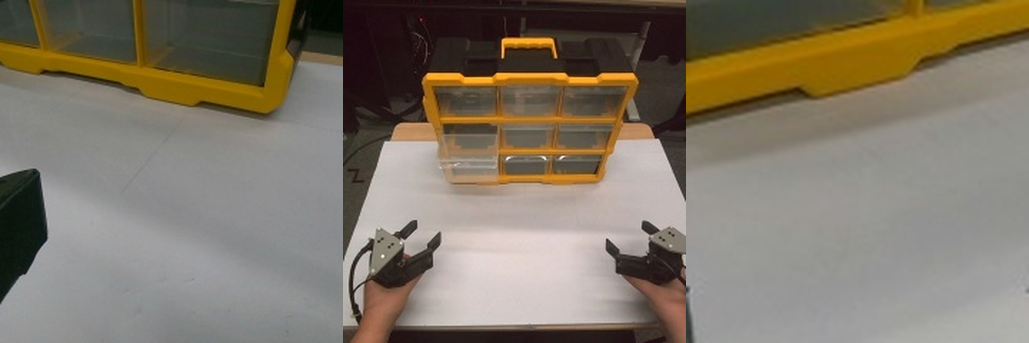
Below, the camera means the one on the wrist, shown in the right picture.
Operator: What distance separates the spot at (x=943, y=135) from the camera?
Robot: Approx. 29.2 cm.
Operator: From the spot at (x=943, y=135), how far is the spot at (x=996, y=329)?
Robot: Approx. 10.8 cm.
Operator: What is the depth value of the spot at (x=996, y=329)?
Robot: Approx. 20.2 cm.
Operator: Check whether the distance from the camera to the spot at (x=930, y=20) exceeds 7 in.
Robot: Yes.
